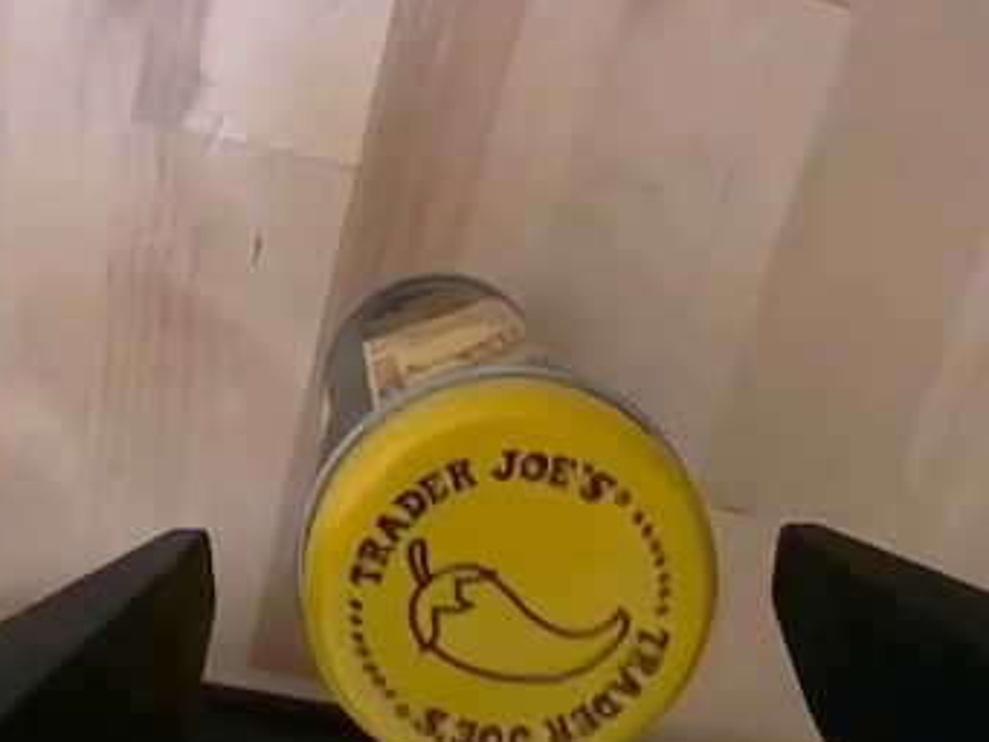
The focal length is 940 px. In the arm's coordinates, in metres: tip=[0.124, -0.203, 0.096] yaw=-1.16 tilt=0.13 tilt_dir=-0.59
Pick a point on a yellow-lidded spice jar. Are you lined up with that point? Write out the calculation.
Yellow-lidded spice jar: at (509, 569)
Going straight down, the gripper lands at: (480, 572)
Offset right in the picture ≈ 0.003 m
Offset up in the picture ≈ 0.002 m
Picture right, in the arm's axes = (cos(yaw), sin(yaw)) = (cos(-1.16), sin(-1.16)) = (0.399, -0.917)
Picture up, in the arm's axes = (-sin(yaw), cos(yaw)) = (0.917, 0.399)
Move = offset right * picture right + offset up * picture up = 0.003 * (0.399, -0.917) + 0.002 * (0.917, 0.399) = (0.003, -0.002) m
Goal = tip + move = (0.124, -0.203) + (0.003, -0.002) = (0.127, -0.205) m
Length of the move = sqrt(0.003^2 + (-0.002)^2) = 0.004 m
Lined up (within 0.02 m)? 0.004 < 0.02, so yes
